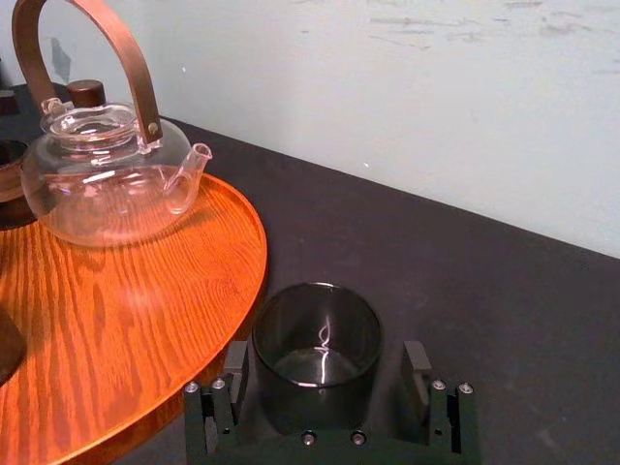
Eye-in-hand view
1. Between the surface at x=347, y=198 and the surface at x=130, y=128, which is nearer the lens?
the surface at x=130, y=128
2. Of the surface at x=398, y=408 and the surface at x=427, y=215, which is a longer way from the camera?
the surface at x=427, y=215
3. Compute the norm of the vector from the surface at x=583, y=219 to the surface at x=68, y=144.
approx. 45.2 cm
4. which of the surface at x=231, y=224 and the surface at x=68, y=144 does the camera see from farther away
the surface at x=231, y=224
